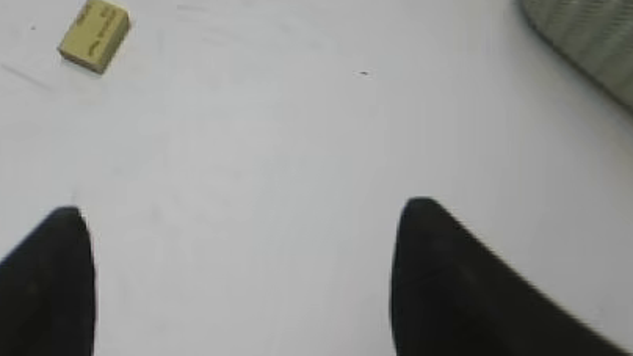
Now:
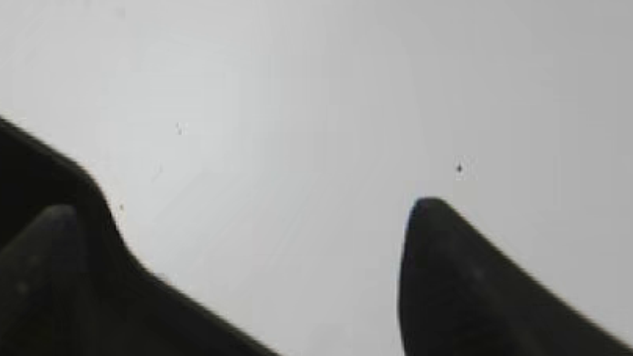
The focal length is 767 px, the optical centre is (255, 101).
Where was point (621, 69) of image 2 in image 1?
out of view
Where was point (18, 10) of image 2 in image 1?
hidden
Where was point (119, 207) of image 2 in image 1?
out of view
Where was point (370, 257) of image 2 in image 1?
out of view
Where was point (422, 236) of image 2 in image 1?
on the gripper
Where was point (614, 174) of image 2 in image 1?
out of view
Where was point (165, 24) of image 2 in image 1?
[206, 343]
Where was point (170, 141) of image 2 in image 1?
out of view
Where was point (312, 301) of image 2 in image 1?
out of view
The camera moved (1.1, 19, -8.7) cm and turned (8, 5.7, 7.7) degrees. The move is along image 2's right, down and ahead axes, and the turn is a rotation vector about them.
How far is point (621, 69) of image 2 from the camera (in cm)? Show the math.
Match in image 1: out of view, so can't triangulate
Depth ≈ 39.3 cm
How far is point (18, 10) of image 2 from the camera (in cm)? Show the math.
Match in image 1: hidden, so can't triangulate
Depth ≈ 39.1 cm
